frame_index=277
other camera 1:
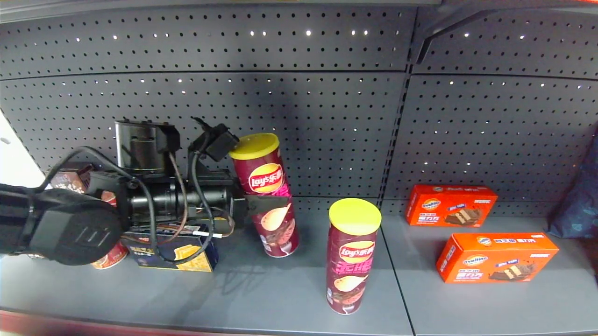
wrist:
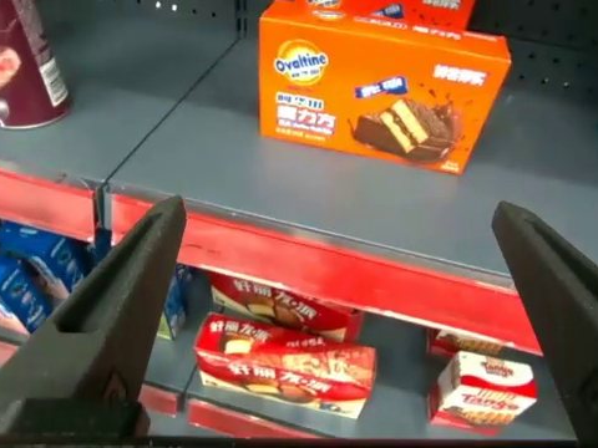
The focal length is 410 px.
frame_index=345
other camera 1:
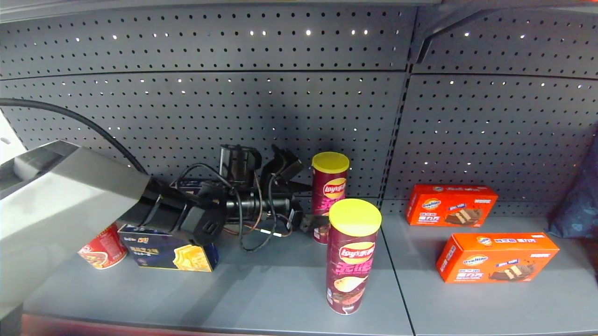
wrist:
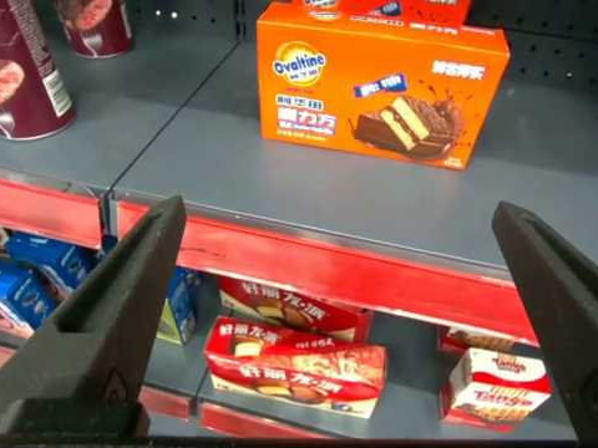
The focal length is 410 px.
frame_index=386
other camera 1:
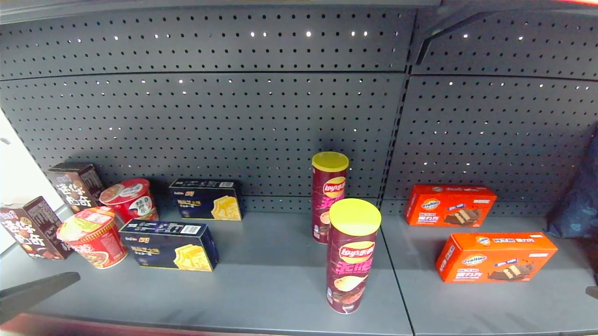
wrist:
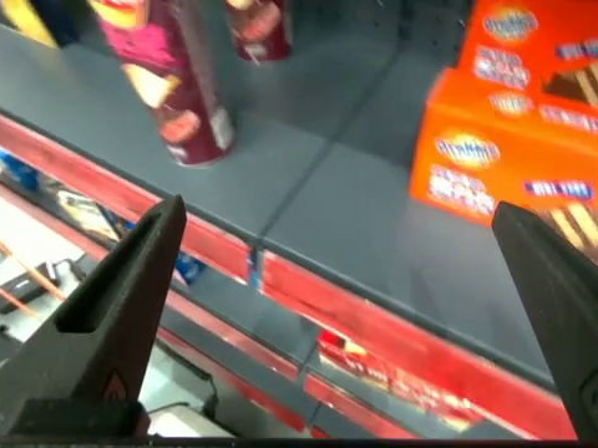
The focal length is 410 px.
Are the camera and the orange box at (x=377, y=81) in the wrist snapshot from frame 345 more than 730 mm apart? No.
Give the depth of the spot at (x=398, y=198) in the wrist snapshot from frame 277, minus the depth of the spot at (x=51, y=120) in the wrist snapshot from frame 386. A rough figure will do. -125 mm.
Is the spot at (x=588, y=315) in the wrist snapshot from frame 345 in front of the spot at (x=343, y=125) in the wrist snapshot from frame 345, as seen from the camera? Yes.
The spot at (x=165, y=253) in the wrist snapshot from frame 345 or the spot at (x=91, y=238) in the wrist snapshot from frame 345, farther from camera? The spot at (x=91, y=238) in the wrist snapshot from frame 345.
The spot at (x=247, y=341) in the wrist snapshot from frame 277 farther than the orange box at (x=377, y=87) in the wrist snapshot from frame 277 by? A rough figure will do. Approx. 220 mm.
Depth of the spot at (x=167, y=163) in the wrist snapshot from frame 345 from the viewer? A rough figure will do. Approx. 333 mm.
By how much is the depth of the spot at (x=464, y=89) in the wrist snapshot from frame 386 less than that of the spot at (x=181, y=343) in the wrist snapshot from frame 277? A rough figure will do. 373 mm.
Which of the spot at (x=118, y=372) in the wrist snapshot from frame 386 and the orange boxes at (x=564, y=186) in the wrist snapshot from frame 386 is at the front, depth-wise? The spot at (x=118, y=372) in the wrist snapshot from frame 386.
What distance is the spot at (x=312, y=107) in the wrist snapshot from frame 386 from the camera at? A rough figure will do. Approx. 411 mm.
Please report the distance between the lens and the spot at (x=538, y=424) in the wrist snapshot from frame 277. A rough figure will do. Approx. 574 mm.
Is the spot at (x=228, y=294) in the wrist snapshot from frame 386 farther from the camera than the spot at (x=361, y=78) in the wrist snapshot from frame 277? Yes.
